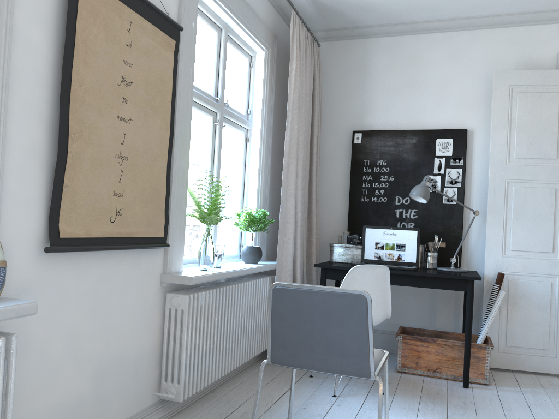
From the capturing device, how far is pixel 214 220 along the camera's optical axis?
9.08ft

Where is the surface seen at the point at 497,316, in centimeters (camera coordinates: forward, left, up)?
(375, -169, -76)

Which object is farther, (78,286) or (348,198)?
(348,198)

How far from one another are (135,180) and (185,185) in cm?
46

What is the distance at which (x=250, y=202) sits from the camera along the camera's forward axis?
12.0ft

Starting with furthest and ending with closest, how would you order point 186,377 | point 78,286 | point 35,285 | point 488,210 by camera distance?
point 488,210
point 186,377
point 78,286
point 35,285

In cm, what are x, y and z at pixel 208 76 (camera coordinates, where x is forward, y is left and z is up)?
(312, 46, 92)

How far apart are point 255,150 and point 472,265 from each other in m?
2.01

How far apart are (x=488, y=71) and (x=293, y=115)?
170 cm

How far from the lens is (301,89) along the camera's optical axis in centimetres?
378

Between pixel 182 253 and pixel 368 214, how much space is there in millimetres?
2051

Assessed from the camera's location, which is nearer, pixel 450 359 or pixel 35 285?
pixel 35 285

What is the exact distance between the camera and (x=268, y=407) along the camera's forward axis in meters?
2.74

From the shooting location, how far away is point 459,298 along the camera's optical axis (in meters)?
4.00

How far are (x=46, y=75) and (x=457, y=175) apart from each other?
3.22m

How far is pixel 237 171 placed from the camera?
11.8 ft

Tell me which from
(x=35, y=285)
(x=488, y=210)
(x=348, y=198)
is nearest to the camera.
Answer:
(x=35, y=285)

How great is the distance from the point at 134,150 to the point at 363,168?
98.5 inches

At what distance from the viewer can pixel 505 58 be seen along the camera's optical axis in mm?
3943

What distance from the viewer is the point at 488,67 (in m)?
3.98

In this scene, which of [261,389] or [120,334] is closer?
[120,334]

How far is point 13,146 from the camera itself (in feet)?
5.29

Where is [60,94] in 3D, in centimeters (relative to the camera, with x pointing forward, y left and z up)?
(175, 79, 45)
